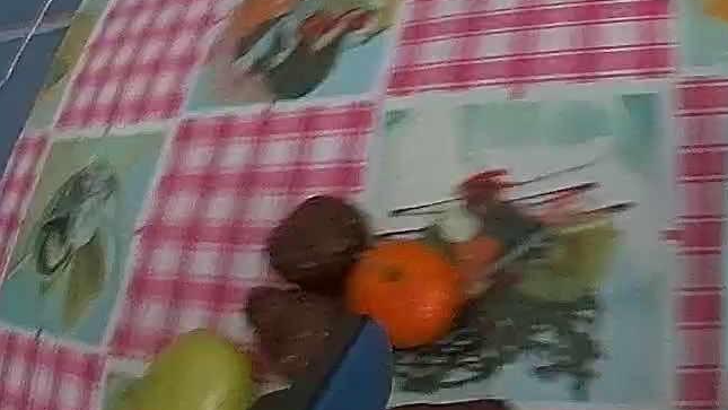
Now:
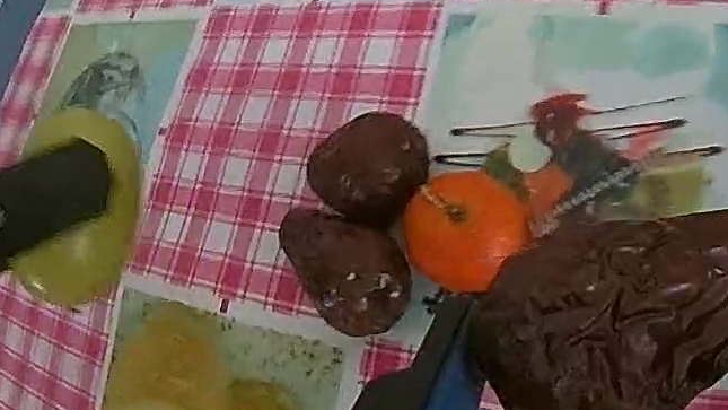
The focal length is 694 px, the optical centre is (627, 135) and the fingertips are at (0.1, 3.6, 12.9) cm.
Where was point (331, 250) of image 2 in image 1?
[283, 313]
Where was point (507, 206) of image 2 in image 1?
[437, 267]
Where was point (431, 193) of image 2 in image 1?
[369, 259]
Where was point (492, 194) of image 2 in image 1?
[423, 257]
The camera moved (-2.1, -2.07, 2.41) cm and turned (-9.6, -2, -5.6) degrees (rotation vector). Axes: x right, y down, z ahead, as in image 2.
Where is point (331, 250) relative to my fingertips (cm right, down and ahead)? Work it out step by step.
Same point in image 1: (283, 313)
Lens distortion: too large to triangulate
Estimated depth ~ 18.8 cm
Right of the camera ~ -8.7 cm
Down from the camera ~ 3.3 cm
Offset = (right, down, depth) - fingertips = (-8.7, 3.3, 18.8) - (0.1, 3.6, 12.9) = (-8.8, -0.3, 5.9) cm
Is that point where the fingertips would close? no
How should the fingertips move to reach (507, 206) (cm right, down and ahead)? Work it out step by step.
Same point in image 1: (437, 267)
Lens distortion: small
Corrected for the turn = (437, 267) rotated by (9.6, 2, 5.6) degrees = (459, 131)
Disparity in y = 131 - 206 = -75 px
Pixels from centre = 131 - 135 = -4 px
Depth = (focal length * move down - pixels from centre * move ahead) / disparity = (694 * (-2.07) - (-4) * 2.41) / (-75) = (-1436.58 - (-9.64)) / (-75) = -1426.94 / (-75) = 19.0 cm
Right of the camera = (x - centre x) * depth / focal length = (507 - 627) * 19.0 / 694 = -3.3 cm
Down from the camera = (y - centre y) * depth / focal length = (206 - 135) * 19.0 / 694 = 1.9 cm
Offset = (right, down, depth) - fingertips = (-3.3, 1.9, 19.0) - (0.1, 3.6, 12.9) = (-3.4, -1.7, 6.1) cm
Is that point where the fingertips would close? no
